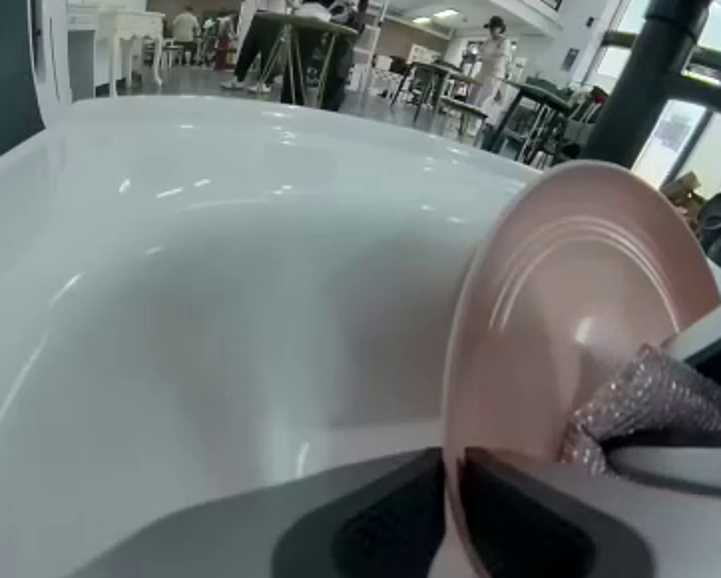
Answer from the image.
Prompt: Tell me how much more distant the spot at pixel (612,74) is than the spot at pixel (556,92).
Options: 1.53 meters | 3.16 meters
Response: 1.53 meters

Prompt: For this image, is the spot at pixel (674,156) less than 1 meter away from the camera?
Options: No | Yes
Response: No

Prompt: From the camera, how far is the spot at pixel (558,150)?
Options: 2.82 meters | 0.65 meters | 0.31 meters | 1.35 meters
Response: 1.35 meters

